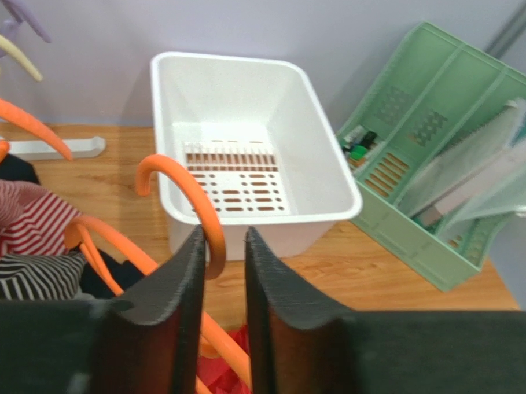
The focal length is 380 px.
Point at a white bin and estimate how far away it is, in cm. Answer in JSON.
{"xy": [242, 126], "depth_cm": 77.9}
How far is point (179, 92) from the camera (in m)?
0.700
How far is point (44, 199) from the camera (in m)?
0.535
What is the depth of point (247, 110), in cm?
76.0
